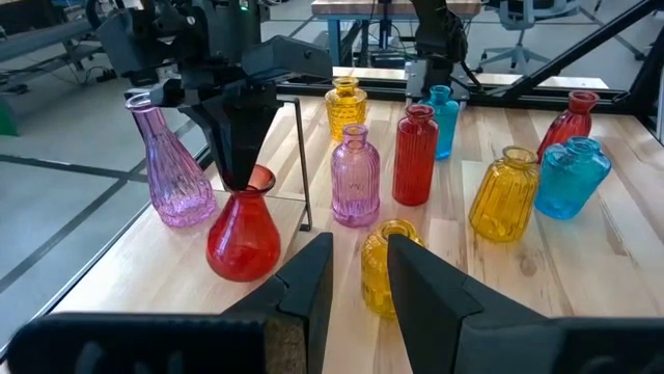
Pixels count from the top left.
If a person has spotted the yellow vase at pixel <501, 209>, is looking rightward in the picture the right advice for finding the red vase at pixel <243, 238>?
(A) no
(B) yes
(A)
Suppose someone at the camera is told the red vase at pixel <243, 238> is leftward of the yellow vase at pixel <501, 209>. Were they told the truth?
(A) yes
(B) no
(A)
